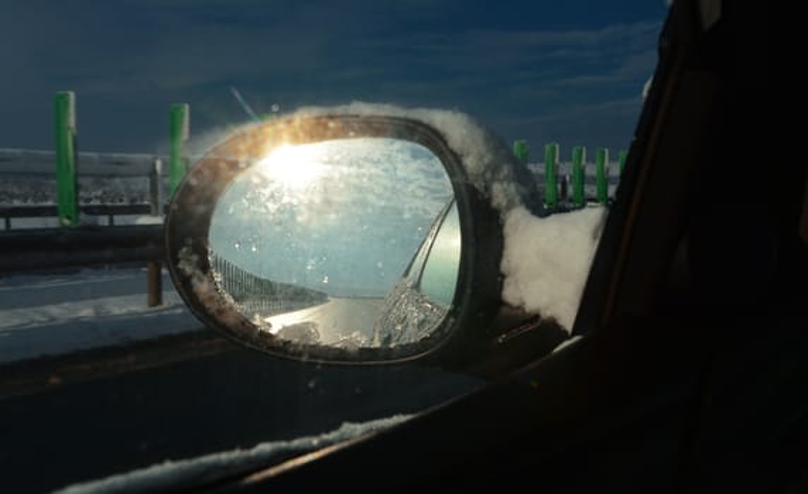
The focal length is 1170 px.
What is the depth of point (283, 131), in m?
0.685
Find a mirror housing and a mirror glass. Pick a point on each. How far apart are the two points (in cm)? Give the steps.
Mirror housing: pixel (473, 218), depth ≈ 60.9 cm
Mirror glass: pixel (339, 242), depth ≈ 82.7 cm
Offset in the image plane ≈ 8.2 cm
Depth offset = 82.7 − 60.9 = 21.8 cm
Straight-line distance = √(offset in the image plane² + depth offset²) = √(8.2² + 21.8²) = 23.3 cm
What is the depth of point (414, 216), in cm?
78.0
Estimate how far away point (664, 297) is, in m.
0.532
